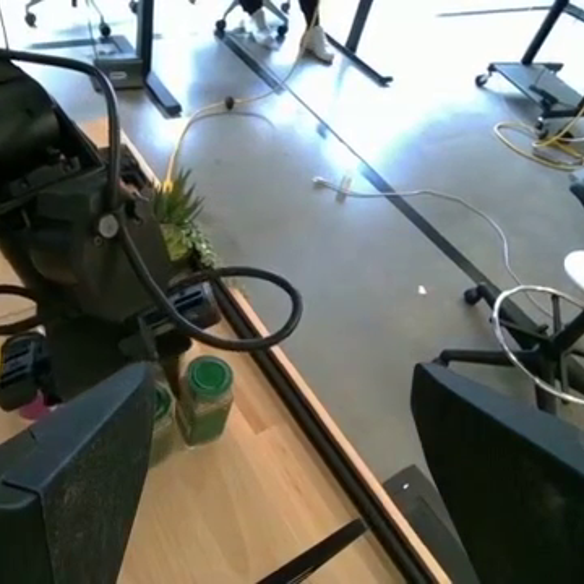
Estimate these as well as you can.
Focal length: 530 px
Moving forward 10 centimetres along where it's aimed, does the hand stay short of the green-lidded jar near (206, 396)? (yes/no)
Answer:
Yes
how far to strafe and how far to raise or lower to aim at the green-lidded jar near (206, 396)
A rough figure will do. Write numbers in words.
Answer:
Left four centimetres, then down twenty centimetres
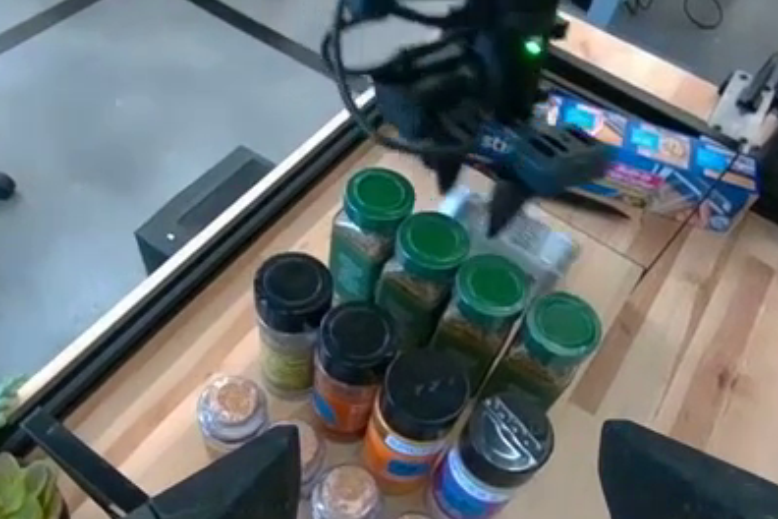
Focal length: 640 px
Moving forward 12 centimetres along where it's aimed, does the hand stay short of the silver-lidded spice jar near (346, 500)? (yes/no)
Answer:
Yes
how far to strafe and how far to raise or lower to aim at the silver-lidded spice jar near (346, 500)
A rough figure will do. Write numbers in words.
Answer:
Left three centimetres, then down fourteen centimetres
